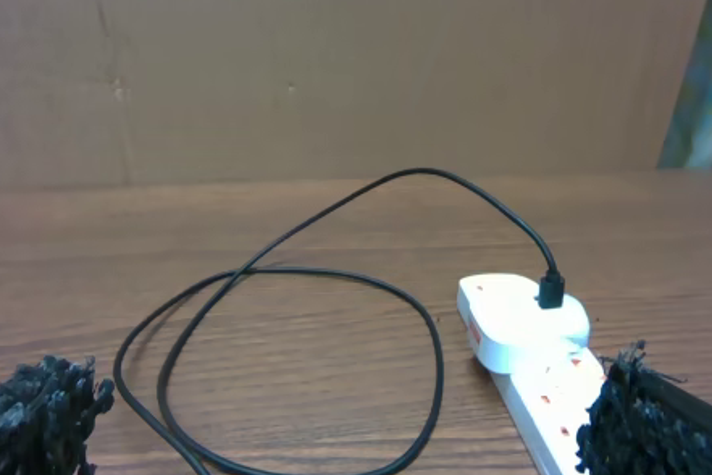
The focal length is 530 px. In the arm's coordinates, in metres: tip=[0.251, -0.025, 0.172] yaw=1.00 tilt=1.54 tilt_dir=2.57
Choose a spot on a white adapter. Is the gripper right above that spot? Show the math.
White adapter: pixel (527, 338)
Going straight down, the gripper lands: below the image
Error right in the image ≈ 0.104 m
Error up in the image ≈ 0.169 m
Image right, in the arm's axes = (cos(yaw), sin(yaw)) = (cos(1.00), sin(1.00)) = (0.540, 0.841)
Image up, in the arm's axes = (-sin(yaw), cos(yaw)) = (-0.841, 0.540)
Move = error right × image right + error up × image up = 0.104 × (0.540, 0.841) + 0.169 × (-0.841, 0.540) = (-0.086, 0.179) m
Goal = tip + move = (0.251, -0.025) + (-0.086, 0.179) = (0.165, 0.154) m
Length of the move = √((-0.086)² + 0.179²) = 0.199 m
Lined up (within 0.02 m)? 0.199 ≥ 0.02, so no
